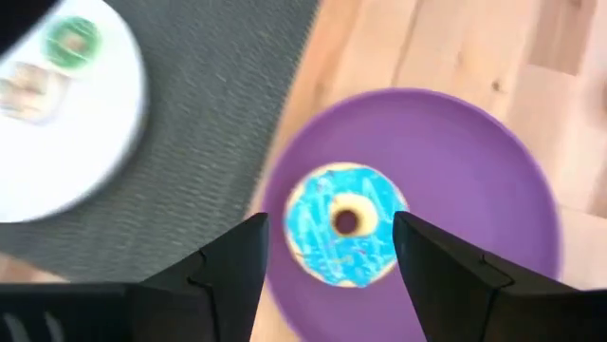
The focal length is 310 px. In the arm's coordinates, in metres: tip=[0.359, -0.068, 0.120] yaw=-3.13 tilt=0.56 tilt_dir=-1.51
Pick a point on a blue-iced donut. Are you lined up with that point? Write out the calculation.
Blue-iced donut: pixel (344, 202)
Spot straight below the gripper: (327, 234)
Offset right in the image ~ 0.012 m
Offset up in the image ~ 0.020 m
Image right, in the arm's axes = (cos(yaw), sin(yaw)) = (cos(-3.13), sin(-3.13)) = (-1.000, -0.012)
Image up, in the arm's axes = (-sin(yaw), cos(yaw)) = (0.012, -1.000)
Move = offset right * image right + offset up * image up = 0.012 * (-1.000, -0.012) + 0.020 * (0.012, -1.000) = (-0.012, -0.020) m
Goal = tip + move = (0.359, -0.068) + (-0.012, -0.020) = (0.347, -0.088) m
Length of the move = sqrt((-0.012)**2 + (-0.020)**2) = 0.023 m
Lined up (within 0.02 m)? 0.023 >= 0.02, so no
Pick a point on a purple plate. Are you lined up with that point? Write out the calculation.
Purple plate: pixel (462, 170)
Spot straight below the gripper: (327, 234)
Offset right in the image ~ 0.100 m
Offset up in the image ~ 0.045 m
Image right, in the arm's axes = (cos(yaw), sin(yaw)) = (cos(-3.13), sin(-3.13)) = (-1.000, -0.012)
Image up, in the arm's axes = (-sin(yaw), cos(yaw)) = (0.012, -1.000)
Move = offset right * image right + offset up * image up = 0.100 * (-1.000, -0.012) + 0.045 * (0.012, -1.000) = (-0.099, -0.046) m
Goal = tip + move = (0.359, -0.068) + (-0.099, -0.046) = (0.260, -0.114) m
Length of the move = sqrt((-0.099)**2 + (-0.046)**2) = 0.109 m
Lined up (within 0.02 m)? 0.109 >= 0.02, so no
